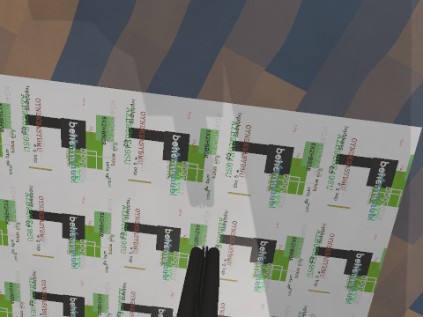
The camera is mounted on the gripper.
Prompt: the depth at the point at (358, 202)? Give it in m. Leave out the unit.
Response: 0.171

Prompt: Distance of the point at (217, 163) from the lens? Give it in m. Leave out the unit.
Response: 0.171

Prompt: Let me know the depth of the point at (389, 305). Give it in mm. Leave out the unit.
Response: 187

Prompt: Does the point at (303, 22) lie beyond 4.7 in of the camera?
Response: Yes

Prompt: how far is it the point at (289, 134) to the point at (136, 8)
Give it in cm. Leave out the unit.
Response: 9.4

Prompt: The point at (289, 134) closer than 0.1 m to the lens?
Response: No

